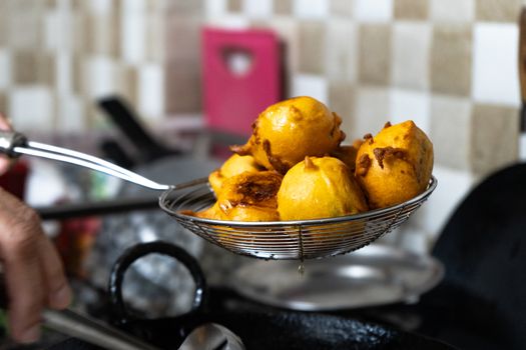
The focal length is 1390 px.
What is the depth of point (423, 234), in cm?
132.9
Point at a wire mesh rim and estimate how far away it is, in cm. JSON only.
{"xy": [294, 223], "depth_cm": 78.4}
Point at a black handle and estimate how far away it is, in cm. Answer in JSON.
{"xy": [145, 251], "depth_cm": 94.3}
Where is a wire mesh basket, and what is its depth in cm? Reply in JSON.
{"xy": [288, 231], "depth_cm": 79.6}
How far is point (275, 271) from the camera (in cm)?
121.6
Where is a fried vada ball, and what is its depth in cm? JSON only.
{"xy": [293, 133], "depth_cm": 83.0}
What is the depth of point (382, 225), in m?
0.819
